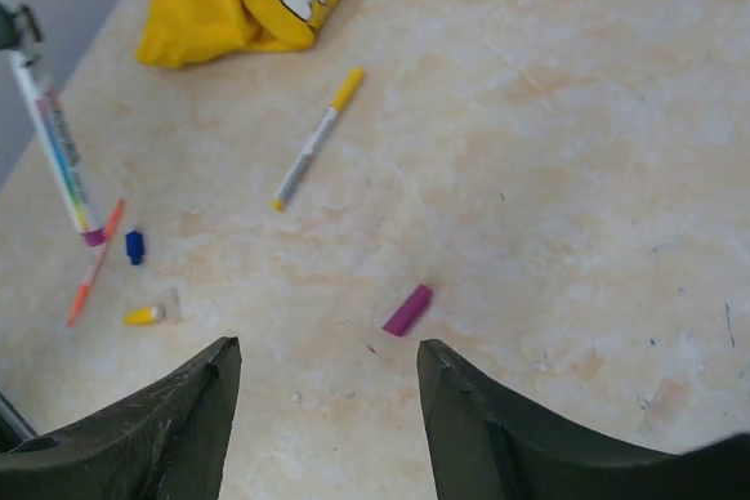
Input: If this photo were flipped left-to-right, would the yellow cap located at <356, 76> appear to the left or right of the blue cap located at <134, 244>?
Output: left
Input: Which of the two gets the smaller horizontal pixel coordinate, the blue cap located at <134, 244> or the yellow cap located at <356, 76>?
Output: the blue cap
